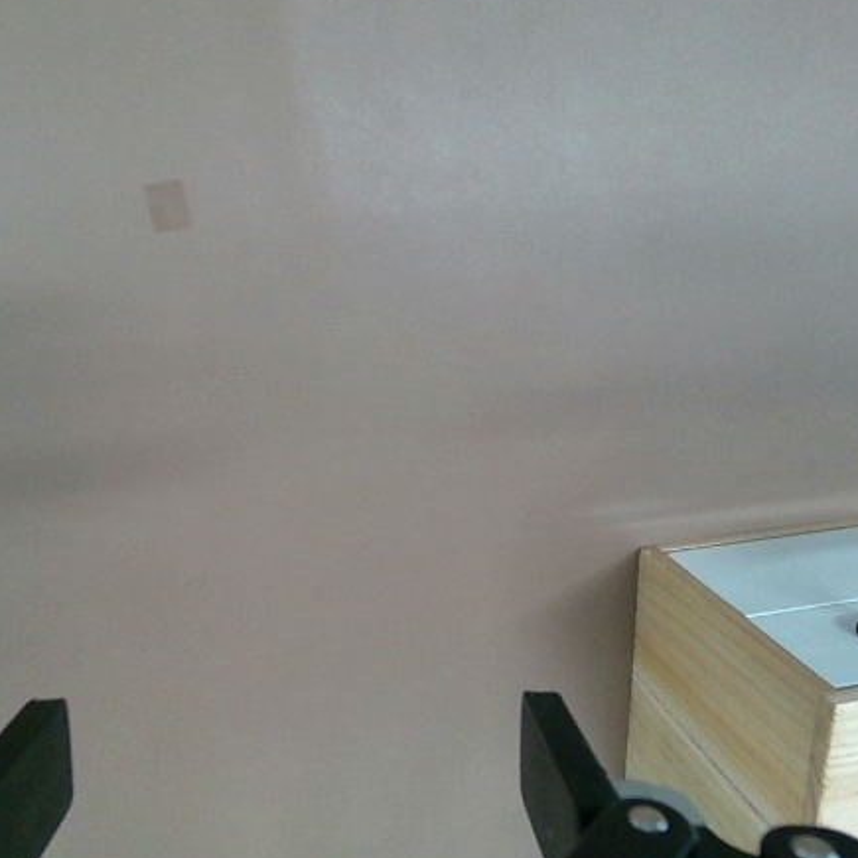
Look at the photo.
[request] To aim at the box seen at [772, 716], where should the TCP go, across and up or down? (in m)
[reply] 0.273 right and 0.148 down
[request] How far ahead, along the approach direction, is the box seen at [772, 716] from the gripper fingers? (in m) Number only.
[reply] 0.295
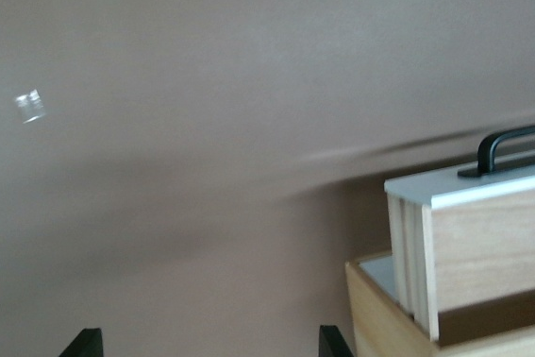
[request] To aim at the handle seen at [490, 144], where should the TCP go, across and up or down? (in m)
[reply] 0.235 right and 0.093 up
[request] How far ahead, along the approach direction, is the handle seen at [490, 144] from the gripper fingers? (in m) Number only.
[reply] 0.166
